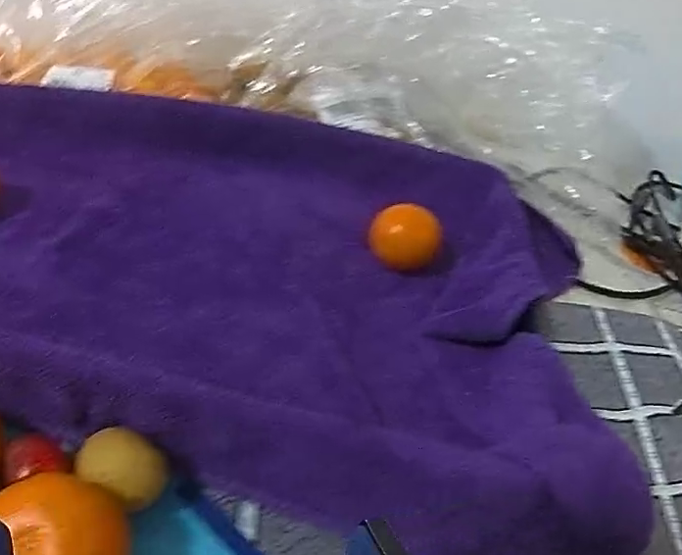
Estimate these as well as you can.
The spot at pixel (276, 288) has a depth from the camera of 26 centimeters.
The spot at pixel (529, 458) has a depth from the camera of 17 centimeters.
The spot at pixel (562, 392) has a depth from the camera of 20 centimeters.
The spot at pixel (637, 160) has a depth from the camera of 50 centimeters.
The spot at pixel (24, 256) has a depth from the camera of 25 centimeters.
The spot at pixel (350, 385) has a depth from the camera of 22 centimeters.
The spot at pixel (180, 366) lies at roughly 21 centimeters from the camera.
